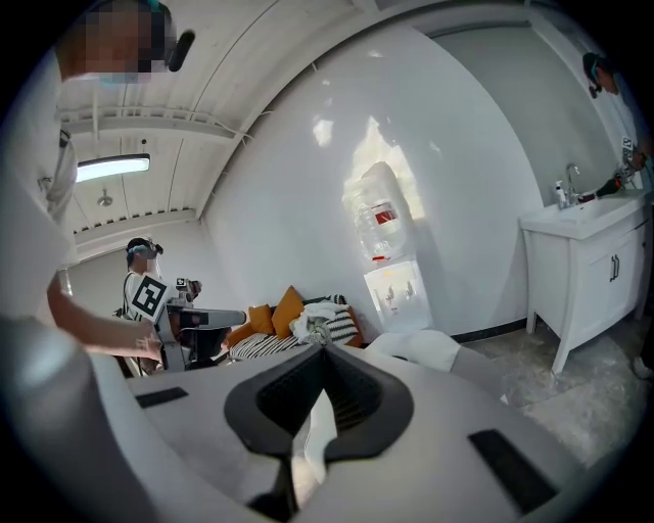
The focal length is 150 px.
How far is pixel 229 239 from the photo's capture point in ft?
6.870

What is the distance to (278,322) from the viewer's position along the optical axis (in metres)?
1.569

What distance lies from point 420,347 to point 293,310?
116.8cm

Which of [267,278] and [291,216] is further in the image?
[267,278]

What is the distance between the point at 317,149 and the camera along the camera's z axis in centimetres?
110.7

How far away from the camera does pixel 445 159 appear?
71.1 centimetres

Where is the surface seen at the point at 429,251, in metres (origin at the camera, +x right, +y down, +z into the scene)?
(0.681, -0.090, 0.915)

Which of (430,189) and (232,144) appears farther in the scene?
(232,144)

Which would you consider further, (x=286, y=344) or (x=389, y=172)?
(x=286, y=344)

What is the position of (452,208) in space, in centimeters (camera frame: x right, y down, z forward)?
(77.9, -35.2, 77.7)

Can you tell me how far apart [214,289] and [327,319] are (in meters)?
2.437

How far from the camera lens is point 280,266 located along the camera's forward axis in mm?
1648

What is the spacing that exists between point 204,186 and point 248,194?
3.784ft

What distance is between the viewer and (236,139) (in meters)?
1.340

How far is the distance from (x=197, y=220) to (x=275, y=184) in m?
2.271

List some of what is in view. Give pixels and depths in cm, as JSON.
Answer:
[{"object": "seat", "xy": [434, 347], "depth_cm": 56.8}]

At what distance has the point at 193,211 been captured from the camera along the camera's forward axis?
92.88 inches

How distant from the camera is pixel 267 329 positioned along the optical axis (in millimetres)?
1750
